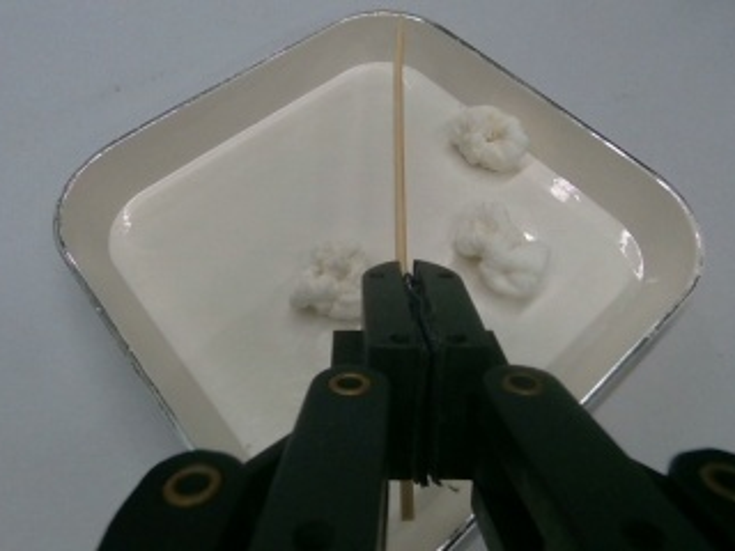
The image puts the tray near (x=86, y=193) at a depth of 6.0 inches.
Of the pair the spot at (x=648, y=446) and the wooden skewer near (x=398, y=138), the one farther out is the wooden skewer near (x=398, y=138).
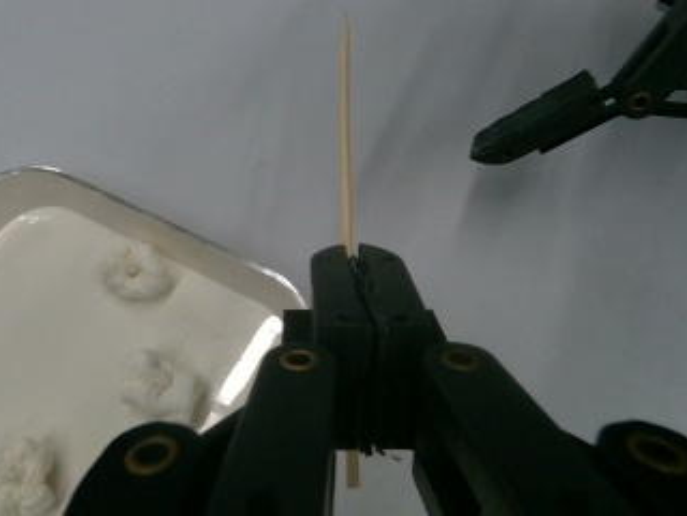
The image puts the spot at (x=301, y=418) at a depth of 2.4 inches.
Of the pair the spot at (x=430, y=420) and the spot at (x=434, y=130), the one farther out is the spot at (x=434, y=130).
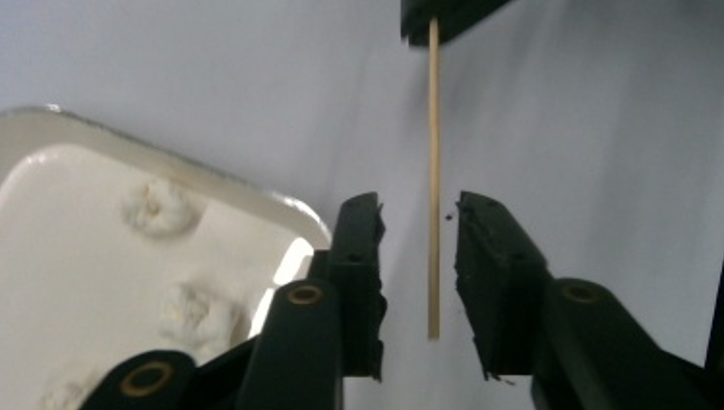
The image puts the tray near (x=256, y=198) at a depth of 6.0 inches.
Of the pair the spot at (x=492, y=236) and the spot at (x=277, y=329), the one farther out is the spot at (x=492, y=236).
